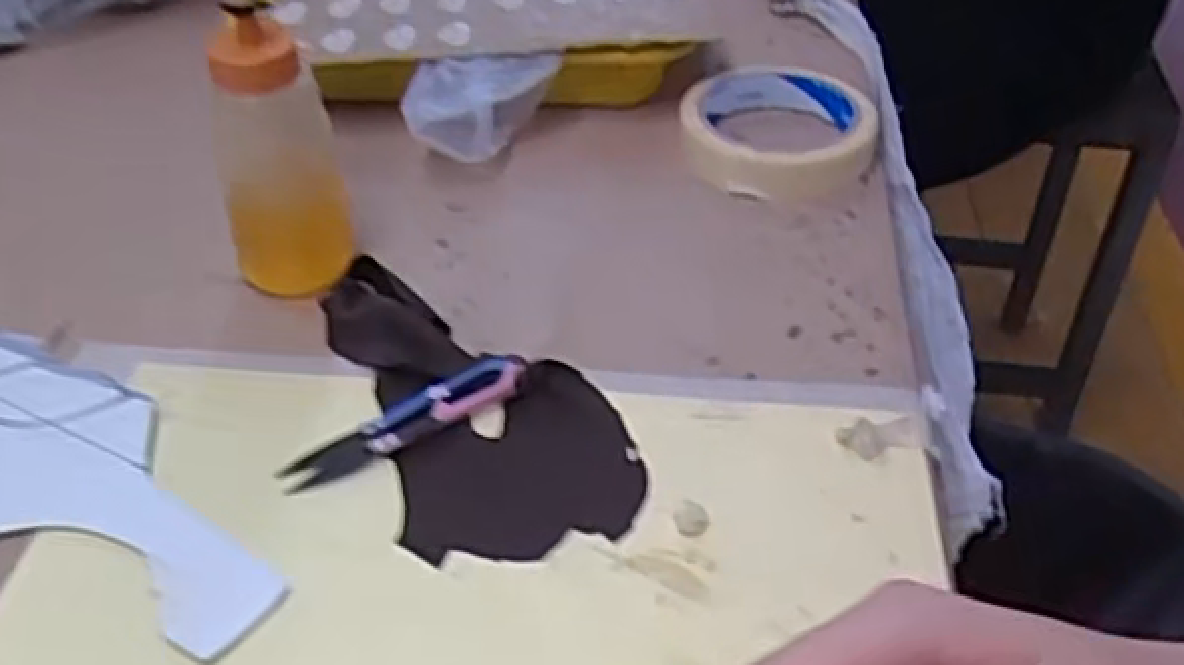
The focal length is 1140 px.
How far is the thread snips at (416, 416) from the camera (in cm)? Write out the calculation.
Endpoints: (279, 477), (521, 356)
Actual size ≈ 10.3 cm
Size in pixels = sqrt((521 - 279)^2 + (477 - 356)^2) = 271 px
Depth = focal length * actual size / size in pixels = 1140 * 10.3 / 271 = 43.3 cm
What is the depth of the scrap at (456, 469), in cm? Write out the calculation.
Endpoints: (321, 304), (647, 484)
Actual size ≈ 14.6 cm
Size in pixels = sqrt((647 - 321)^2 + (484 - 304)^2) = 372 px
Depth = focal length * actual size / size in pixels = 1140 * 14.6 / 372 = 44.7 cm
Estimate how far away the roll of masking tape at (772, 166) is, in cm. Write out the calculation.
Endpoints: (681, 134), (877, 134)
Actual size ≈ 10.1 cm
Size in pixels = 877 - 681 = 196 px
Depth = focal length * actual size / size in pixels = 1140 * 10.1 / 196 = 58.7 cm
